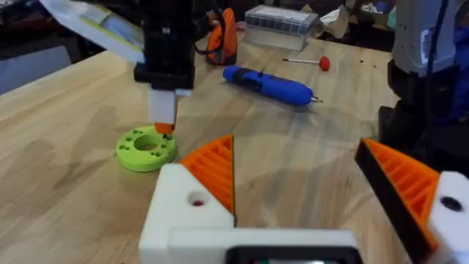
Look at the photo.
(1) In the real world, how wide is the lime-green disc? (in centimetres)
Solution: 8.5
(2) how far away is the lime-green disc from the camera in this shot
(in centimetres)
Solution: 41.9
